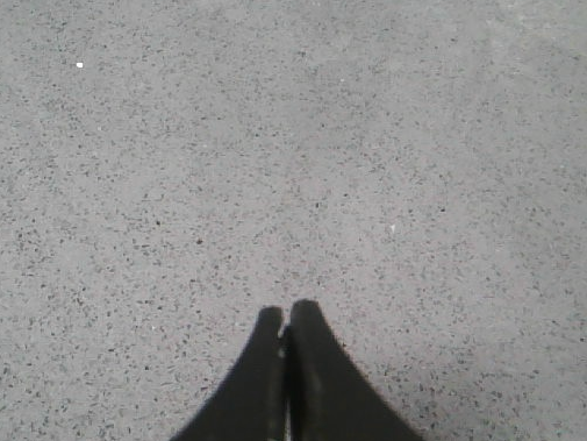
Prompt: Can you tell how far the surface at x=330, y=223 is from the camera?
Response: Approx. 346 millimetres

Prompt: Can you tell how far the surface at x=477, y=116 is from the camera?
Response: Approx. 409 millimetres

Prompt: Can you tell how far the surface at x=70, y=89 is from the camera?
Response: Approx. 385 millimetres

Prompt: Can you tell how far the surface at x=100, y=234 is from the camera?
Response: Approx. 327 millimetres

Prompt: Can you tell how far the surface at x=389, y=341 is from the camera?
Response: Approx. 310 millimetres

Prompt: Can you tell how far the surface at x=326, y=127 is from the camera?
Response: Approx. 389 millimetres

